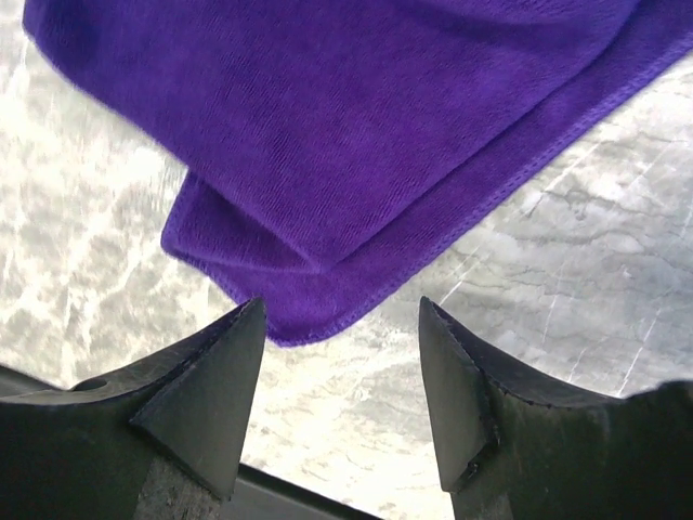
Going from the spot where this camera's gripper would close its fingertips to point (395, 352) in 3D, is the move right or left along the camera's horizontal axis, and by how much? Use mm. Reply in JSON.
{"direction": "right", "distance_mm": 26}

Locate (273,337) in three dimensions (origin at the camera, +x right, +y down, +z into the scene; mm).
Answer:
(-40, 39, 209)

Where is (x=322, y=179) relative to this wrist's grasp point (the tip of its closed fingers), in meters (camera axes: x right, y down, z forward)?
(-0.008, -0.051, 0.028)

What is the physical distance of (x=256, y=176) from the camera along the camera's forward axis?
0.181 meters

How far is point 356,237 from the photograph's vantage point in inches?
7.20

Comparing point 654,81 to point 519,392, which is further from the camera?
point 654,81

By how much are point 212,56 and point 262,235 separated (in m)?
0.077

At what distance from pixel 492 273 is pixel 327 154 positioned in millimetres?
90

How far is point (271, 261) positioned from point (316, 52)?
3.50 inches

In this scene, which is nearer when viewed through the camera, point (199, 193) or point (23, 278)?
point (199, 193)

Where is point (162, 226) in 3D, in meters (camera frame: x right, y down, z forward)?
(-0.097, -0.016, 0.216)

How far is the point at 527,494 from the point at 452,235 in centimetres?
13.5

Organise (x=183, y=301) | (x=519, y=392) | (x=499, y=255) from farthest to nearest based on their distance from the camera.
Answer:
1. (x=183, y=301)
2. (x=499, y=255)
3. (x=519, y=392)

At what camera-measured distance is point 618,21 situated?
0.143m

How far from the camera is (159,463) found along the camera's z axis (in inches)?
2.78

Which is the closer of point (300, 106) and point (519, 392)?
point (519, 392)

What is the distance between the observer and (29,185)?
0.730 ft

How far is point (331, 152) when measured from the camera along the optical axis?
17.5cm

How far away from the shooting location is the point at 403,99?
16.8 cm

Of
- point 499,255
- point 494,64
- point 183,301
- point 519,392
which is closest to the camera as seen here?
point 519,392

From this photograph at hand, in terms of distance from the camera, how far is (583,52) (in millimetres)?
151

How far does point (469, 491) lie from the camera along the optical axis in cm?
8.1

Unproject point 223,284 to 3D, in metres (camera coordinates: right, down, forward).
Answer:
(-0.065, 0.013, 0.212)

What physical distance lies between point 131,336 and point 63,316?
0.044 m

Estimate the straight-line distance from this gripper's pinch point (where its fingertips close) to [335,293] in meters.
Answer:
0.055

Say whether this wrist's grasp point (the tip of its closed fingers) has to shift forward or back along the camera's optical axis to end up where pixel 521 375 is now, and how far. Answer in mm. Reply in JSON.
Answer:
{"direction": "back", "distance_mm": 68}

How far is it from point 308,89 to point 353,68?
0.066 feet
